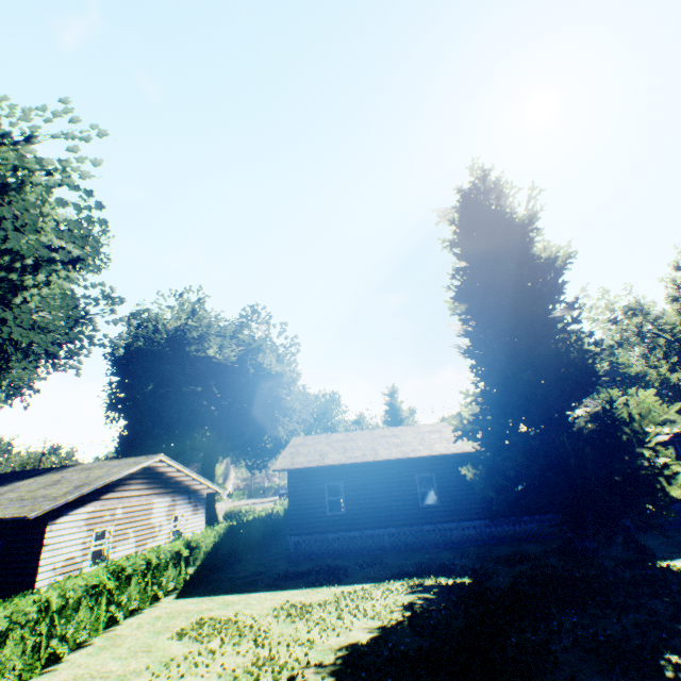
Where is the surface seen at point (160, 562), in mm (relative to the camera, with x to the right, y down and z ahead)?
(-7134, 8776, 13469)

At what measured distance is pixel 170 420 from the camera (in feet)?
113

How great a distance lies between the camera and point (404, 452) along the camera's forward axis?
18.5 meters

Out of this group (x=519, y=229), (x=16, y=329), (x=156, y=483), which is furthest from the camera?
(x=156, y=483)

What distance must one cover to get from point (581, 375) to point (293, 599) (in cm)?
1433

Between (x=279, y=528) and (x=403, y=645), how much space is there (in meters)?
19.6

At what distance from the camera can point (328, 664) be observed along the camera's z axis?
25.4ft

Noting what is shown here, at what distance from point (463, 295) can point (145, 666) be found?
1702 cm

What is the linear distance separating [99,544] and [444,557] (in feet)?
75.1

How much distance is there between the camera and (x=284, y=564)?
17.1 meters

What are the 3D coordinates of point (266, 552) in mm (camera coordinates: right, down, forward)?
(-4398, 12625, 20250)

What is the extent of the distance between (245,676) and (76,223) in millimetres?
13694

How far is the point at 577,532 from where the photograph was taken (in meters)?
13.7

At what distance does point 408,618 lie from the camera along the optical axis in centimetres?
967

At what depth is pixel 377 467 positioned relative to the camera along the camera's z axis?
62.3ft

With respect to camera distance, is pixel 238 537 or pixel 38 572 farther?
pixel 238 537

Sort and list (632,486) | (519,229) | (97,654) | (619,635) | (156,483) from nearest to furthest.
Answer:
(619,635), (97,654), (632,486), (519,229), (156,483)

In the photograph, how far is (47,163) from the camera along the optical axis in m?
10.1

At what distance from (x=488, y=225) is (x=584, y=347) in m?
7.65

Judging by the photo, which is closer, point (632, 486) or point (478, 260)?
point (632, 486)

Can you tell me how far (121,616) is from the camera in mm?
11164

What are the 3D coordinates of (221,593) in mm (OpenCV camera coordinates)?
(-4712, 10037, 13523)

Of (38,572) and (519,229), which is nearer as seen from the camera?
(38,572)
